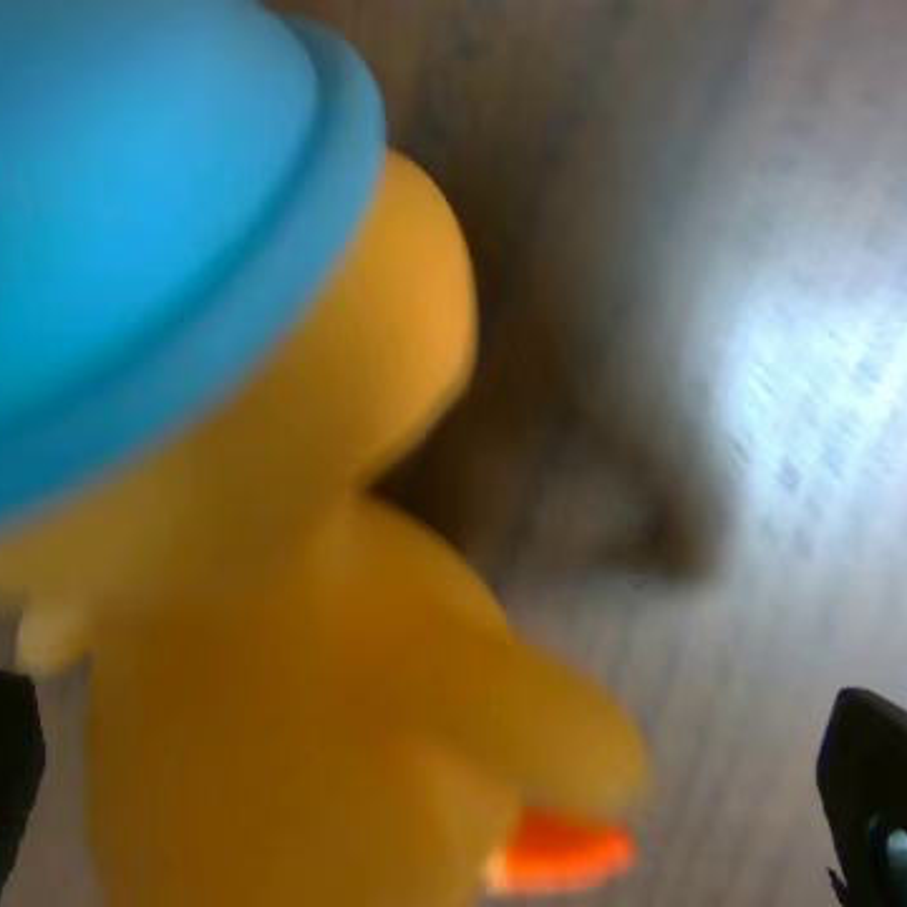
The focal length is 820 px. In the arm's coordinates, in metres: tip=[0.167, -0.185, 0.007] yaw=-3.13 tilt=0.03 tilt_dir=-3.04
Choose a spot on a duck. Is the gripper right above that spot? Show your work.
Duck: at (303, 681)
Spot straight below the gripper: (416, 750)
Error right in the image ≈ -0.011 m
Error up in the image ≈ 0.019 m
Image right, in the arm's axes = (cos(yaw), sin(yaw)) = (cos(-3.13), sin(-3.13)) = (-1.000, -0.012)
Image up, in the arm's axes = (-sin(yaw), cos(yaw)) = (0.012, -1.000)
Move = error right × image right + error up × image up = -0.011 × (-1.000, -0.012) + 0.019 × (0.012, -1.000) = (0.011, -0.019) m
Goal = tip + move = (0.167, -0.185) + (0.011, -0.019) = (0.178, -0.204) m
Distance to move = √(0.011² + (-0.019)²) = 0.022 m
Lined up (within 0.02 m)? 0.022 ≥ 0.02, so no
